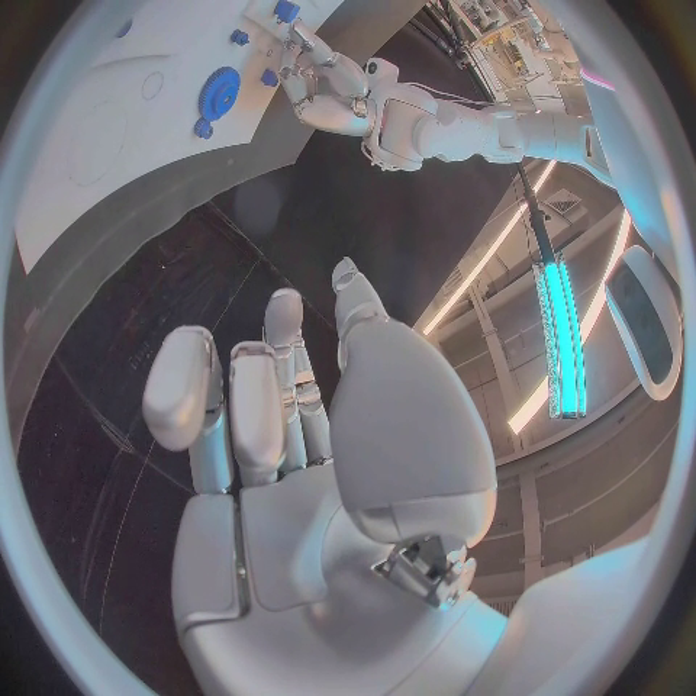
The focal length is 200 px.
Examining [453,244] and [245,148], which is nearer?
[245,148]

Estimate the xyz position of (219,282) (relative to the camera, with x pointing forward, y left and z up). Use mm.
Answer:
(690, 495, 213)

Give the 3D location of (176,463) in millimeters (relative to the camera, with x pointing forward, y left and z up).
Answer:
(494, 579, -326)

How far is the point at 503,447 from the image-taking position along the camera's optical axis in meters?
1.715

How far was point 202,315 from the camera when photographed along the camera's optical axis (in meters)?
0.632

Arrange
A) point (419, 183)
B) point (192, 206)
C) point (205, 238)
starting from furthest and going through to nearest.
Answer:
point (419, 183) → point (205, 238) → point (192, 206)

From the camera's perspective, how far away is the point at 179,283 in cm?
56.9

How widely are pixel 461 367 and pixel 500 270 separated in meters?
1.780

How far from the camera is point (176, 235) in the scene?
555 millimetres

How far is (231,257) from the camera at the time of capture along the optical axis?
0.731 metres

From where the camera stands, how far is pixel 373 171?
0.886 metres

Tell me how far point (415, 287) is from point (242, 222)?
1.134 meters

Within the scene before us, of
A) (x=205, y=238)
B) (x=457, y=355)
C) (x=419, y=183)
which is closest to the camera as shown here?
(x=205, y=238)

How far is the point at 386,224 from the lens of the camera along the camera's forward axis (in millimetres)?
1049

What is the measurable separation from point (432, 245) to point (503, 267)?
2912mm

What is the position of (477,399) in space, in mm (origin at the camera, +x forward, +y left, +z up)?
(2195, -1810, -555)

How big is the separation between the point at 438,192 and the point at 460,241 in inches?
14.37

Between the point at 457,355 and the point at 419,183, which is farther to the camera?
the point at 457,355

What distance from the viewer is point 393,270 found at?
120.9 centimetres

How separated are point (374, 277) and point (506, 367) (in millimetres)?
1832

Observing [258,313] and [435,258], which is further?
[435,258]

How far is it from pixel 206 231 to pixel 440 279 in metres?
1.461

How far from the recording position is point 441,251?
3.987 feet
